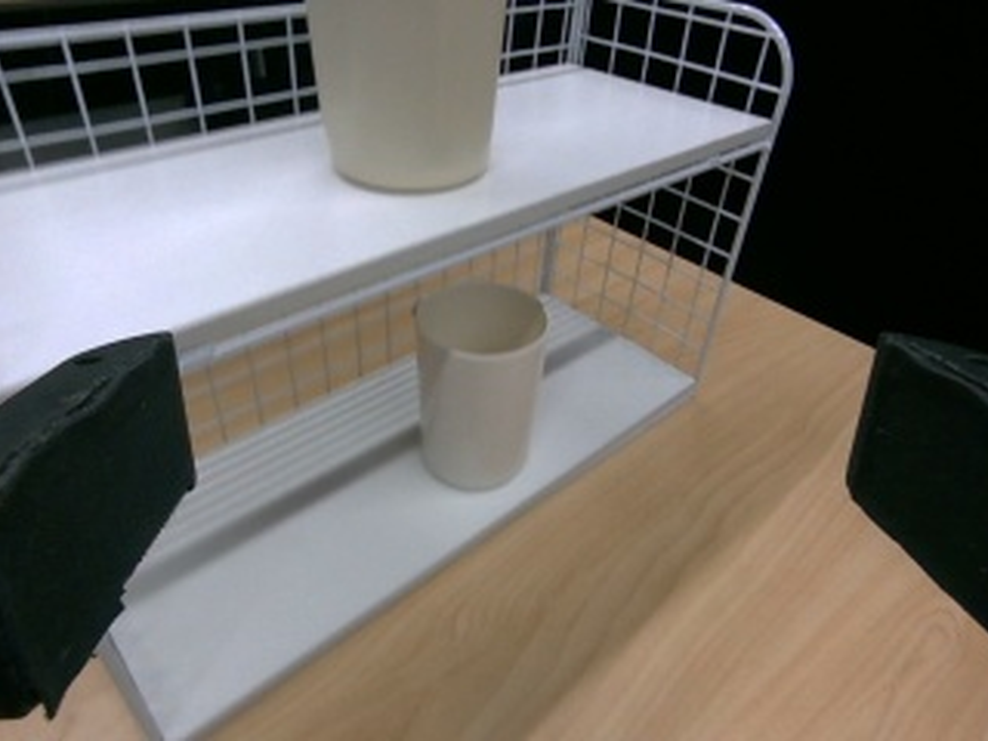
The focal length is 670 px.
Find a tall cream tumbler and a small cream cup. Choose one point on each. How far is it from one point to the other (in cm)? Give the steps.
Tall cream tumbler: at (409, 94), depth ≈ 24.2 cm
Small cream cup: at (483, 384), depth ≈ 33.7 cm
Gap across the image ≈ 11.1 cm
Depth gap = 33.7 − 24.2 = 9.5 cm
Distance = √(gap across the image² + depth gap²) = √(11.1² + 9.5²) = 14.6 cm
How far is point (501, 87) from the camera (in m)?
0.394
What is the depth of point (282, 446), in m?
0.417
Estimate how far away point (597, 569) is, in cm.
37.5
